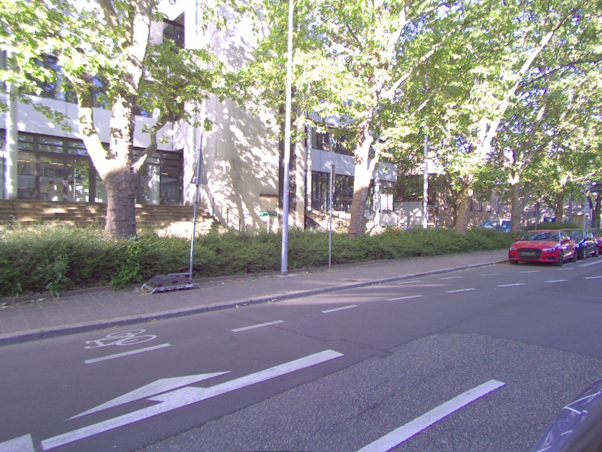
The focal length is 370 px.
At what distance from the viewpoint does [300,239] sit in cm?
1225

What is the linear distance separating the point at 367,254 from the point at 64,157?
15426 mm

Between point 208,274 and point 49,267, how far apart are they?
348cm

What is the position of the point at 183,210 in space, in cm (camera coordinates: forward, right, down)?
(1725, -556, -70)

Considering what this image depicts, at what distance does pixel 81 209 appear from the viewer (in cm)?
1422

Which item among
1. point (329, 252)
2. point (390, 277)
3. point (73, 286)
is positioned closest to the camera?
point (73, 286)

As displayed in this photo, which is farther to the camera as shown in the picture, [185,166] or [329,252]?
[185,166]

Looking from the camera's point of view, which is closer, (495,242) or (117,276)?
(117,276)

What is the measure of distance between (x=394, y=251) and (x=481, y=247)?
7831 millimetres

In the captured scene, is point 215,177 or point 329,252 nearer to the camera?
point 329,252

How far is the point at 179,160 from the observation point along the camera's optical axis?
22.1m

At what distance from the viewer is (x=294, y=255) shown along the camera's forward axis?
11612mm

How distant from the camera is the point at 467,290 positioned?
352 inches

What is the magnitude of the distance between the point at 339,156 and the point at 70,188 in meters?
20.2

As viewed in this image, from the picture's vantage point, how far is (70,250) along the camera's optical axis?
23.1ft

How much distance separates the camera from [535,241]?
15.7 meters

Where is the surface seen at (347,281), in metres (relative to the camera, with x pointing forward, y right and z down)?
(9.97, 1.21, 1.40)

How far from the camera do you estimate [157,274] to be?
7.93 m

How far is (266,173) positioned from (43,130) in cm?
1108

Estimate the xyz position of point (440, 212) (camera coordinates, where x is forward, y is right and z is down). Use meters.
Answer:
(49.46, 17.85, -1.66)

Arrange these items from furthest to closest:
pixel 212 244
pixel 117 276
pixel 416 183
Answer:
pixel 416 183 > pixel 212 244 > pixel 117 276

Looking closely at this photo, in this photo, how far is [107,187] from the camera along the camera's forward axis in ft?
26.9

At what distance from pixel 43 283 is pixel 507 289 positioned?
32.8 ft
